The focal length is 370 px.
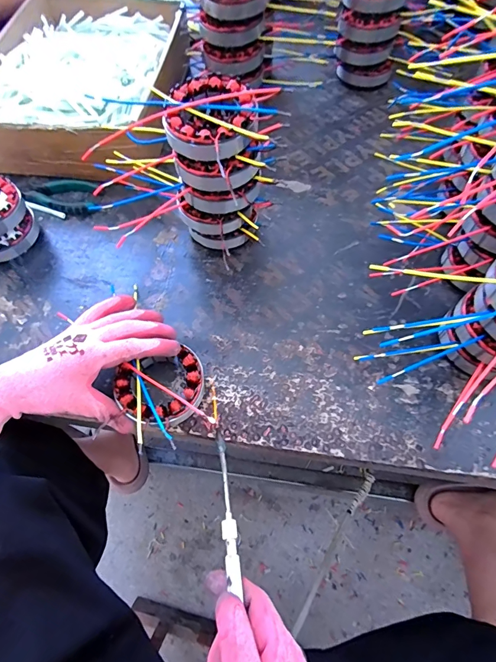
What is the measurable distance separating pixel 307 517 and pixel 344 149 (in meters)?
0.729

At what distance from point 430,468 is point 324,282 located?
0.225 meters

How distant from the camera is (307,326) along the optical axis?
0.421 meters

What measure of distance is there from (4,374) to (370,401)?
1.114 feet

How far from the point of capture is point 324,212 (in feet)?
1.651

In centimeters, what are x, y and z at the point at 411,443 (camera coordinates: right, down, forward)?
(15.6, 10.9, 35.8)

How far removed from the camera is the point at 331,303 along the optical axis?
0.437 metres

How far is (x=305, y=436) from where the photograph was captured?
36.2 centimetres

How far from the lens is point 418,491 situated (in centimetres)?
67.6

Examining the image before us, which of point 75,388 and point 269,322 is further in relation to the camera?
point 269,322

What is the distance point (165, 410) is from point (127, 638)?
0.884 ft

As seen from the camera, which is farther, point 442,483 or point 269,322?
point 442,483

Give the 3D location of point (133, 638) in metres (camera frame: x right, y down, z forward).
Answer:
(-0.127, 0.341, 0.394)

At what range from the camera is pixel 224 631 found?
0.242 metres

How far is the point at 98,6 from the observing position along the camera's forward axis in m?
0.594

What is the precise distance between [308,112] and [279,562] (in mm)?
858

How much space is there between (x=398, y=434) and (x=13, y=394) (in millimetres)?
347

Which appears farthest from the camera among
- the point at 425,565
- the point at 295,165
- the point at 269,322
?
the point at 425,565

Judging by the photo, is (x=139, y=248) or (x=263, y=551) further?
(x=263, y=551)

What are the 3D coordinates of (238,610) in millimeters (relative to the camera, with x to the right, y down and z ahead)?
(-7, 194, 250)

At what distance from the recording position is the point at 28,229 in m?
0.451

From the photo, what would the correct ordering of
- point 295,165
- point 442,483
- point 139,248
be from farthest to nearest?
point 442,483, point 295,165, point 139,248

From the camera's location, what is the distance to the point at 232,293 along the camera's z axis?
0.442 metres
